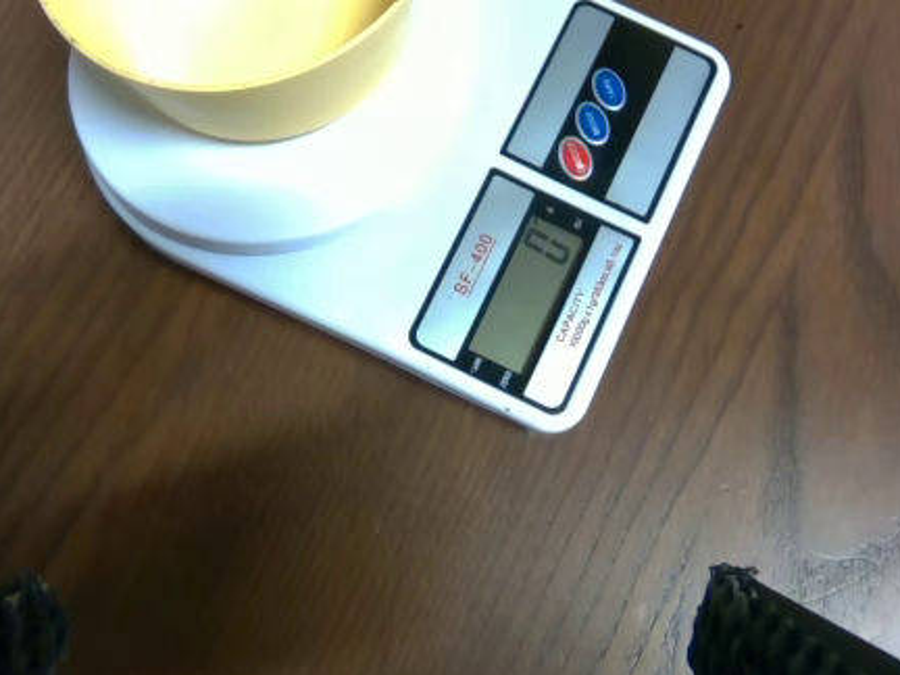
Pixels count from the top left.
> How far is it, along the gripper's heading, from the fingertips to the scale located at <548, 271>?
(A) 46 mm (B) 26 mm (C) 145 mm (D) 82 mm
(C) 145 mm
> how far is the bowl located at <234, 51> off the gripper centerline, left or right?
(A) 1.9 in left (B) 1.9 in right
(A) 1.9 in left
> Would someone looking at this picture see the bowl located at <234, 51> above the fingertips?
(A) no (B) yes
(B) yes
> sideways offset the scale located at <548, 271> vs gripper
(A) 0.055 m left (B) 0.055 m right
(B) 0.055 m right
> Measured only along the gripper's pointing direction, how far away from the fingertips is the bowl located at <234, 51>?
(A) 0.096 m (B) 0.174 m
(B) 0.174 m
